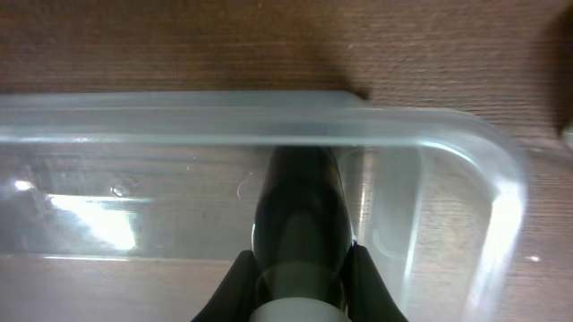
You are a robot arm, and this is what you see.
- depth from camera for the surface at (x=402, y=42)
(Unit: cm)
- 14.3 centimeters
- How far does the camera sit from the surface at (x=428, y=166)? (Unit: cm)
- 16.4 centimeters
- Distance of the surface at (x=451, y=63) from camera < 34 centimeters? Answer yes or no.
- Yes
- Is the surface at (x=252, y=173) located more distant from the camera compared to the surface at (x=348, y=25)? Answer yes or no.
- Yes
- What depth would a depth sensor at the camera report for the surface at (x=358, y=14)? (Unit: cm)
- 14.0 centimeters
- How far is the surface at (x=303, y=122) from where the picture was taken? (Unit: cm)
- 15.9 centimeters
